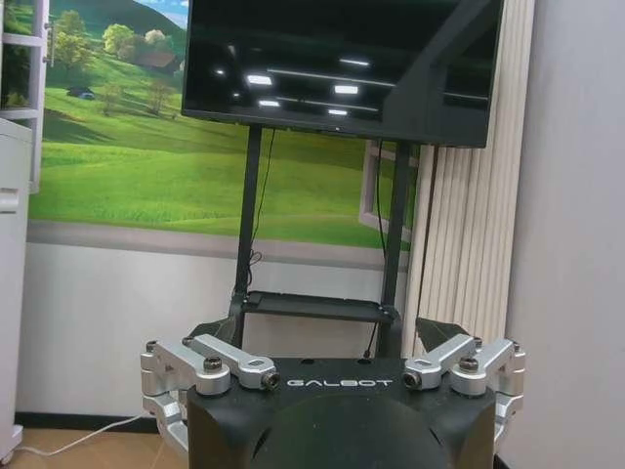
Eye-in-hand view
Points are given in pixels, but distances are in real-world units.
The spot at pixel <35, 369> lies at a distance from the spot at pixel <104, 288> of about 1.3 ft.
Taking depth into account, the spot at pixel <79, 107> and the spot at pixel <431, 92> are 4.0 ft apart.
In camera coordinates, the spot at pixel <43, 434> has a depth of 4.5 ft.
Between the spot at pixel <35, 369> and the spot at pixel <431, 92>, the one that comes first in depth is the spot at pixel <431, 92>.
